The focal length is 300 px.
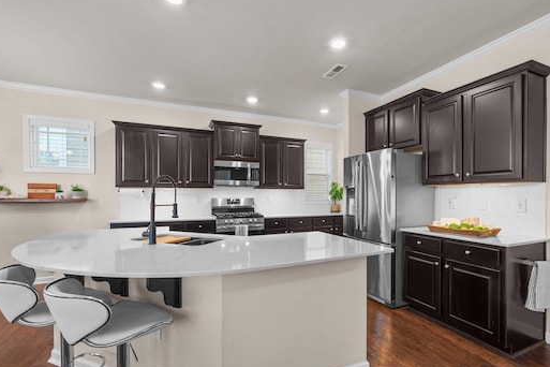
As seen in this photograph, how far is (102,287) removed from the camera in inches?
90.9

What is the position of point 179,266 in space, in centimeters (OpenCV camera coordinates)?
(-49, 44, 159)

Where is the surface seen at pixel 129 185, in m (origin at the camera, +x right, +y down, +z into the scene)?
(-2.16, 0.04, 4.67)

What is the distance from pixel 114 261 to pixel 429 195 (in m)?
3.40

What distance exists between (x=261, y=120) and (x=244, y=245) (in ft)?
13.1

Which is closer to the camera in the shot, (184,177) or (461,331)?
(461,331)

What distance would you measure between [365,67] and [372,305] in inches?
112

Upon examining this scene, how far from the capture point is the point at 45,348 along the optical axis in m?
2.66

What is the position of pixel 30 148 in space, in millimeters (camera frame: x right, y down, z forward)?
(-3433, -479, 4531)

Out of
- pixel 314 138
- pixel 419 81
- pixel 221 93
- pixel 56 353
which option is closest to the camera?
pixel 56 353

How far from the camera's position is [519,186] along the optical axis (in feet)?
9.09

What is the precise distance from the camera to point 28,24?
9.78 feet

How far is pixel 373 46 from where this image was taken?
315 centimetres

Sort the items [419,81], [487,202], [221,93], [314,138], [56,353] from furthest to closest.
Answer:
[314,138]
[221,93]
[419,81]
[487,202]
[56,353]

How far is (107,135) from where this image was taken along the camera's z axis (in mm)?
4882

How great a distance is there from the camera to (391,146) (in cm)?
389

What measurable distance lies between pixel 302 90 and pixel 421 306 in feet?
10.6

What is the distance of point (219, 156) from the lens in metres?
5.07

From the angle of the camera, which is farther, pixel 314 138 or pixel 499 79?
pixel 314 138

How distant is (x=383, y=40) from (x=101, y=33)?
2.75m

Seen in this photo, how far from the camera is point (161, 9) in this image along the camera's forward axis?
266 cm

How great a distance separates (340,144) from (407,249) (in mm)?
3539

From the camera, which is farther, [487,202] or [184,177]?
[184,177]
